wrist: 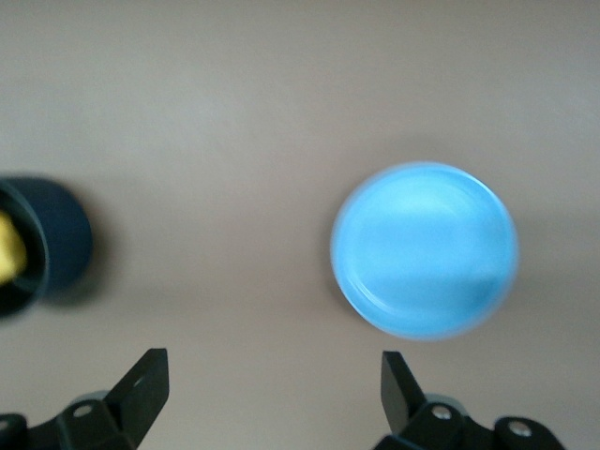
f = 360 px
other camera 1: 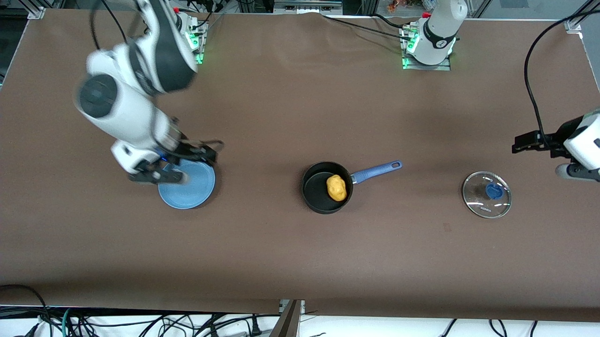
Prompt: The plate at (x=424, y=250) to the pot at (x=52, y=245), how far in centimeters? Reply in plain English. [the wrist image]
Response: It comes to 41.9 centimeters.

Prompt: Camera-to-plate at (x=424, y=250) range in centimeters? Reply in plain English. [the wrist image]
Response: The plate at (x=424, y=250) sits about 42.3 centimeters away.

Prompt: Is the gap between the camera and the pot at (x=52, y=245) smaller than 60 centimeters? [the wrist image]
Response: Yes

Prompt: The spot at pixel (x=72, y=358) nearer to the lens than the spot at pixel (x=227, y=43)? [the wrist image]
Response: No

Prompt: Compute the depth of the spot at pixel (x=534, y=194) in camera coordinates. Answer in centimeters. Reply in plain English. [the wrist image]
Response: Its depth is about 40.8 centimeters.

